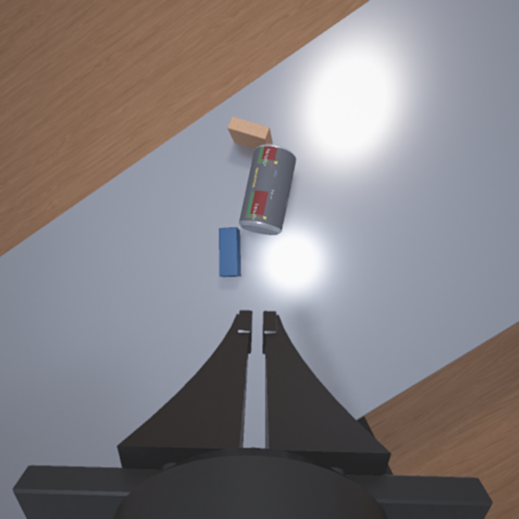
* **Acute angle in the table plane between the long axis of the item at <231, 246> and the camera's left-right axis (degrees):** 88
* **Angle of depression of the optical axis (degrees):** 79
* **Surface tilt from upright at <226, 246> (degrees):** 90
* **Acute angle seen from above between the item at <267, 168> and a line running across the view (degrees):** 78
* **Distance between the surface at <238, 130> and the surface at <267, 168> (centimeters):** 8.6
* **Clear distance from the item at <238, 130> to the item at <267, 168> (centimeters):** 1.3
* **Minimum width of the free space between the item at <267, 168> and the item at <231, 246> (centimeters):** 0.6
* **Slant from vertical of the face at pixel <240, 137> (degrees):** 0
